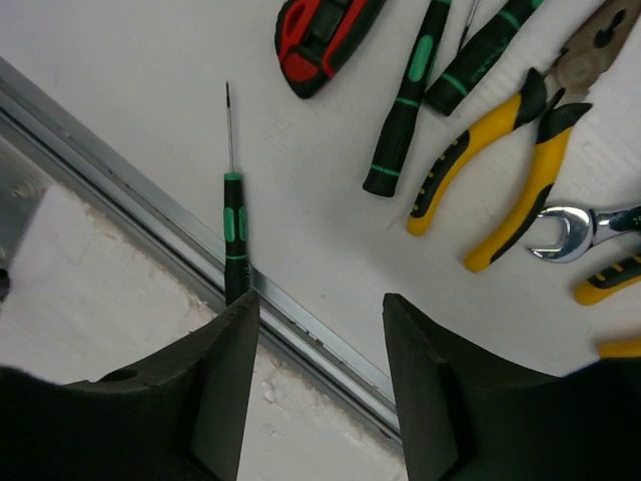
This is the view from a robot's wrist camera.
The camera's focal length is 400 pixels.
camera depth of the metal rail at pixel (130, 190): 25.0 centimetres
farther-by pixel (343, 416) vs pixel (98, 412): 21.8 centimetres
line length the metal rail at pixel (130, 190) to the silver wrench at pixel (561, 230): 25.4 centimetres
estimated depth of the silver wrench at pixel (561, 230): 20.5 centimetres
camera-to-pixel (615, 286) distance: 19.6 centimetres
depth to pixel (174, 250): 25.7 centimetres
lens-to-pixel (156, 127) distance: 23.4 centimetres
3D distance between pixel (303, 275) and pixel (343, 416): 10.1 centimetres
